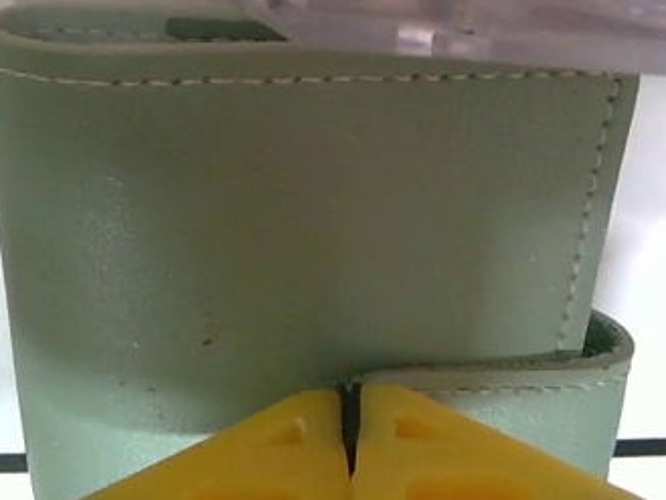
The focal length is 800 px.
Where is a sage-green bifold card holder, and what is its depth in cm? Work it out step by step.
Pixel: (245, 221)
Endpoints: (4, 262), (605, 216)
Span in pixels = √((605 - 4)² + (262 - 216)²) = 603 px
Real span ≈ 7.0 cm
Distance from the camera = focal length × real span / span in pixels = 800 × 7.0 / 603 = 9.3 cm
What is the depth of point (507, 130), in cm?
8.6
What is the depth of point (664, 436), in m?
0.133
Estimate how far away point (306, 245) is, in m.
0.090
